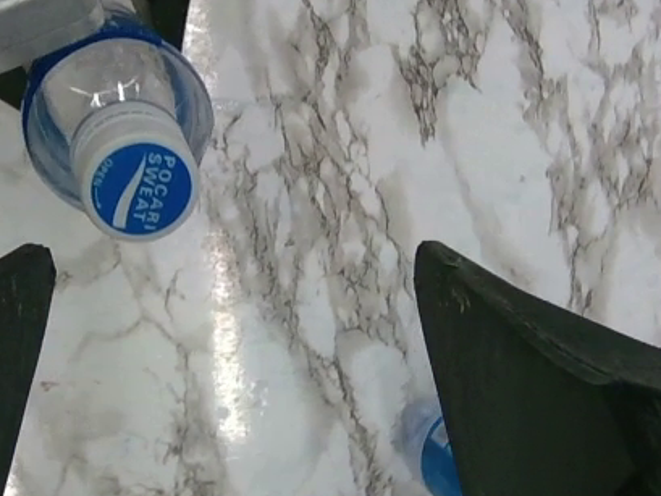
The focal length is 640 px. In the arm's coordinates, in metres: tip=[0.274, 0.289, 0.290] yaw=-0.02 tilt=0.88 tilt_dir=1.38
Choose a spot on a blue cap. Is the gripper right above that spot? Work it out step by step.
Blue cap: at (143, 188)
Spot straight below the gripper: (162, 200)
Gap right in the image ≈ -0.020 m
Gap up in the image ≈ 0.017 m
Image right, in the arm's axes = (cos(yaw), sin(yaw)) = (cos(-0.02), sin(-0.02)) = (1.000, -0.020)
Image up, in the arm's axes = (-sin(yaw), cos(yaw)) = (0.020, 1.000)
Move = gap right × image right + gap up × image up = -0.020 × (1.000, -0.020) + 0.017 × (0.020, 1.000) = (-0.020, 0.017) m
Goal = tip + move = (0.274, 0.289) + (-0.020, 0.017) = (0.254, 0.306) m
Length of the move = √((-0.020)² + 0.017²) = 0.026 m
Lined up (within 0.02 m)? 0.026 ≥ 0.02, so no
